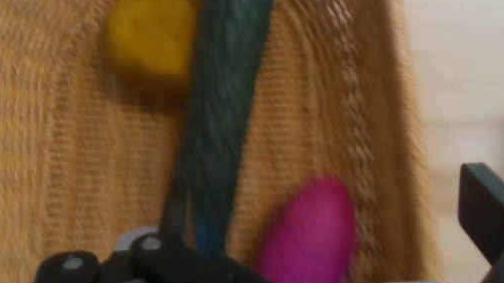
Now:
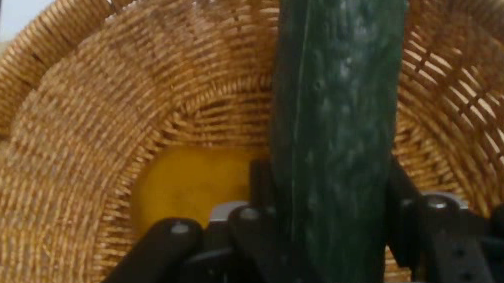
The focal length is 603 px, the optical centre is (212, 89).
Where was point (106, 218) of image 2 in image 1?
[62, 48]
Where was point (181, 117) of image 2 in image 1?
out of view
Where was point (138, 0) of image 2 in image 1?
out of view
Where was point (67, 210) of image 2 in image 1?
[33, 38]
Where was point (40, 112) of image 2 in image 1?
out of view
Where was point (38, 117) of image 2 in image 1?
out of view
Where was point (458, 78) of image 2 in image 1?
out of view
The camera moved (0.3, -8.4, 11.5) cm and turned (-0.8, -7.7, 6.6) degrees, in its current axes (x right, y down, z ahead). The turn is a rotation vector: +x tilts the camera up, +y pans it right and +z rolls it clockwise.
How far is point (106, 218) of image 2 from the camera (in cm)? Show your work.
Same point in image 1: (62, 48)
Lens distortion: small
Without the rotation = (62, 48) rotated by (0.8, 7.7, -6.6) degrees = (141, 53)
Disparity in y = 53 - 218 = -165 px
Pixels from centre = 53 - 89 = -36 px
Depth = (focal length * move down - pixels from centre * move ahead) / disparity = (603 * (-8.4) - (-36) * 11.5) / (-165) = (-5065.2 - (-414)) / (-165) = -4651.2 / (-165) = 28.2 cm
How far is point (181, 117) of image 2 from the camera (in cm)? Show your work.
Same point in image 1: out of view, so can't triangulate
Depth by eye: about 29.2 cm
